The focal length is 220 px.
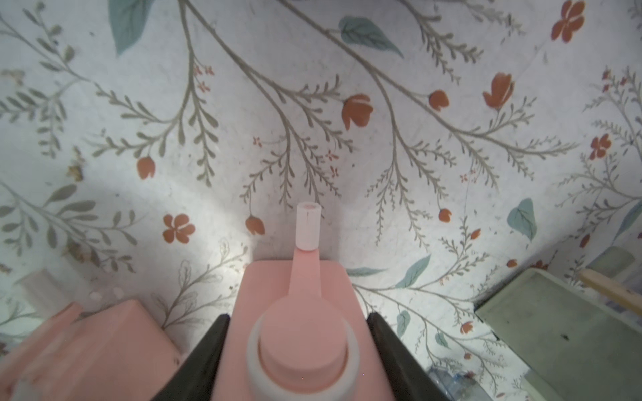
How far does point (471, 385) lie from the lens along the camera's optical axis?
0.592ft

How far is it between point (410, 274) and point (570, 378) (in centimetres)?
7.7

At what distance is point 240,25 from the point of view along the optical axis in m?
0.092

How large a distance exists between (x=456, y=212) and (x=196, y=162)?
0.473 ft

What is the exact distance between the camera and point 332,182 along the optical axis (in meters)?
0.117

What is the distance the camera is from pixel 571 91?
115 millimetres

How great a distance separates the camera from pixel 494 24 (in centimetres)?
10.2

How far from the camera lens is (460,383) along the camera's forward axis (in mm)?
177

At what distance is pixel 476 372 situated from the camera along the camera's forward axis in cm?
18.0

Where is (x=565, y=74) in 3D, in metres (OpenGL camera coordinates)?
(0.131, 0.058, -0.112)

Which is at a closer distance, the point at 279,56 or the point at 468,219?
the point at 279,56

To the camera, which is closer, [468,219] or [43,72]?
[43,72]

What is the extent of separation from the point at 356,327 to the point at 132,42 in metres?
0.135

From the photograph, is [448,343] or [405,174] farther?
[448,343]

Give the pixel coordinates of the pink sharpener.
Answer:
(264, 288)

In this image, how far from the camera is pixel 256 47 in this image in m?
0.095

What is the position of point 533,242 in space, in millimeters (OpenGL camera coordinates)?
(147, -27, -144)

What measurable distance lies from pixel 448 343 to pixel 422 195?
0.117 m
